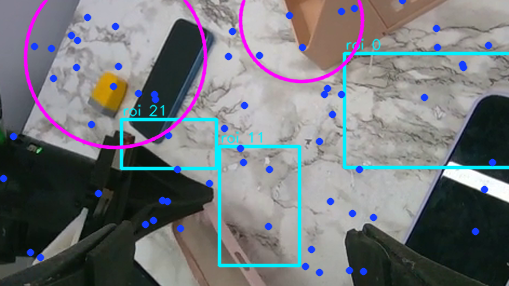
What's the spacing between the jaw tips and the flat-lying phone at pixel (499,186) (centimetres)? 21.7 centimetres
